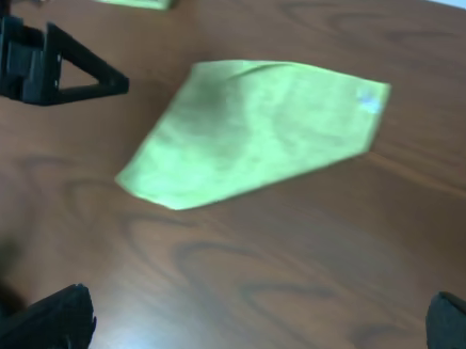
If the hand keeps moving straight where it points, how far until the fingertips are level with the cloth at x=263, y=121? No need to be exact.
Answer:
18 in
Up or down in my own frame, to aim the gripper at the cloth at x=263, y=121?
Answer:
down
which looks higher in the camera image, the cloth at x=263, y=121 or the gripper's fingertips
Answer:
the cloth at x=263, y=121
